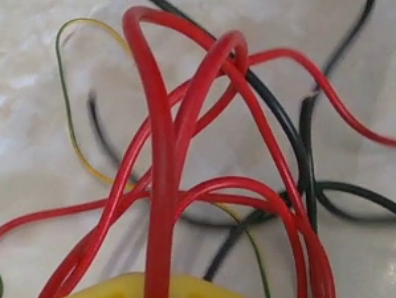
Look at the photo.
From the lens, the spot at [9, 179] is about 21.2 cm away.
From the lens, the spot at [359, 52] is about 23.6 cm away.
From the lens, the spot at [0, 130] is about 22.6 cm away.
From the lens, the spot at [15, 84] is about 24.1 cm away.
